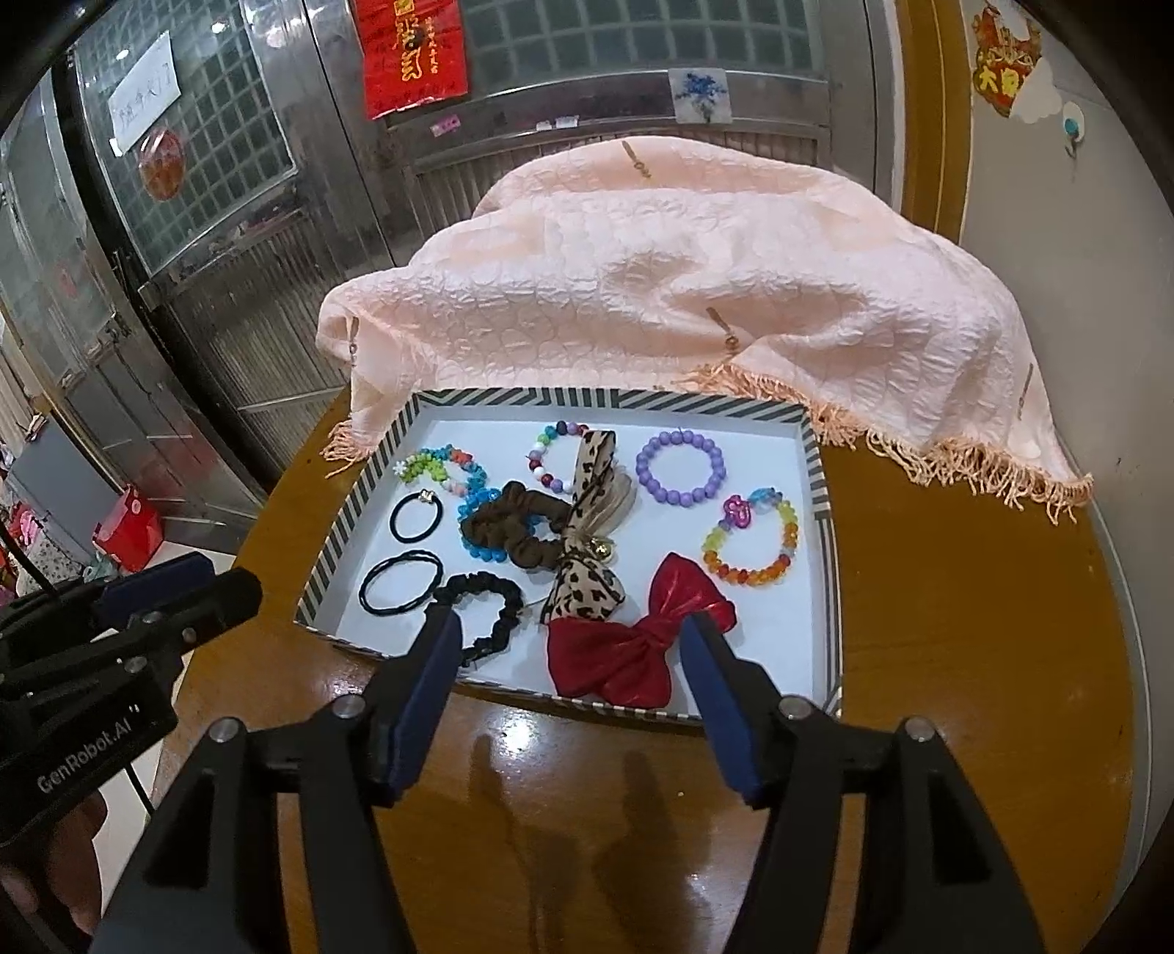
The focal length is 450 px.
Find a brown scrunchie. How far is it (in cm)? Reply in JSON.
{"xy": [495, 525], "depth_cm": 29.0}
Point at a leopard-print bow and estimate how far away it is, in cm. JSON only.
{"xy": [588, 591], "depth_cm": 23.8}
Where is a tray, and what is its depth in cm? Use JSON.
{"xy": [789, 624], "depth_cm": 23.7}
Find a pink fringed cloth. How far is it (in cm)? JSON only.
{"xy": [666, 263], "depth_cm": 35.7}
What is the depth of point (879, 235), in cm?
28.2
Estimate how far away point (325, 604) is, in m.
0.280
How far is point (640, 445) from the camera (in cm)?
34.0
